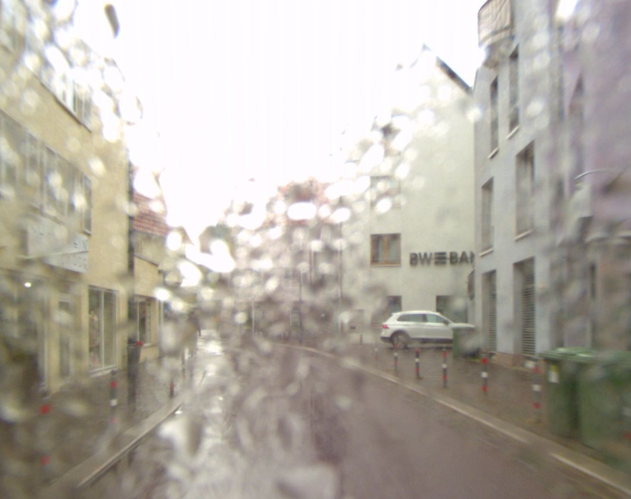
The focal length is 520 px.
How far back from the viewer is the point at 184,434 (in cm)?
770

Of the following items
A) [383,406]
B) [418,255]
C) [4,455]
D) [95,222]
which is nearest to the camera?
[4,455]

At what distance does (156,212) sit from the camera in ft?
92.1

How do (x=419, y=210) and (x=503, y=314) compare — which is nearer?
(x=503, y=314)

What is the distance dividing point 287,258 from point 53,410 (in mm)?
29565

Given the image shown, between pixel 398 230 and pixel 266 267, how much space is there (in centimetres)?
1332

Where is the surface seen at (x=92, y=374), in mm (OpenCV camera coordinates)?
(-5837, 3261, 13270)

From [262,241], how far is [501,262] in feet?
82.9

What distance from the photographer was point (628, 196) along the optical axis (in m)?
7.91

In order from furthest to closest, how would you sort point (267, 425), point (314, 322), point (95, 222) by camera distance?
point (314, 322)
point (95, 222)
point (267, 425)

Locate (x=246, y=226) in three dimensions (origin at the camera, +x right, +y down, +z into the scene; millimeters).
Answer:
(-5122, -1511, 39011)

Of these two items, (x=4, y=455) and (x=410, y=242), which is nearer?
(x=4, y=455)

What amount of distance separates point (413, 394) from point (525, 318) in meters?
5.12

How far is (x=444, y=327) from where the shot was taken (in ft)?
72.6

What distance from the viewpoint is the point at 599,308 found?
798cm

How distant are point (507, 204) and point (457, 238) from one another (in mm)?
12603

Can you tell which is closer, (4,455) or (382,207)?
(4,455)

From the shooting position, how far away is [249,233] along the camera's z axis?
39.2 meters

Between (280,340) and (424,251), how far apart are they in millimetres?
10105

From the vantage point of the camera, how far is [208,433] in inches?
298

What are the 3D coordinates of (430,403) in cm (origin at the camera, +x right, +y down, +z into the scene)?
(215, 286, 947)

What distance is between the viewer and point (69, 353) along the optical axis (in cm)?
1201

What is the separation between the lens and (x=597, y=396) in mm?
5319
